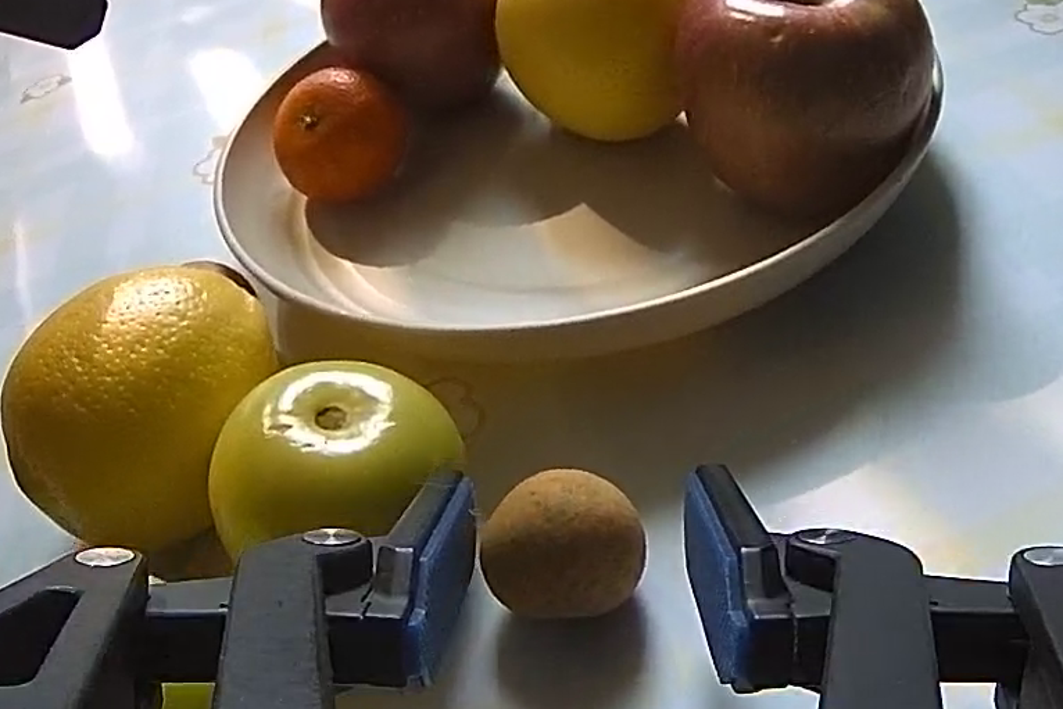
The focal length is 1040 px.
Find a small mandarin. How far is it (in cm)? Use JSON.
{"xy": [340, 135], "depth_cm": 27.7}
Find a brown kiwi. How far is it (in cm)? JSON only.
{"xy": [562, 544], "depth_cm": 16.4}
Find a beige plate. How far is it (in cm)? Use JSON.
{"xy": [573, 278], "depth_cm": 25.1}
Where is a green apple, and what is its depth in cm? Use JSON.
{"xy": [333, 458], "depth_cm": 16.7}
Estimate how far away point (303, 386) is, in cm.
18.0
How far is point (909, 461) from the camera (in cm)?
19.4
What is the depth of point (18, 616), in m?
0.076
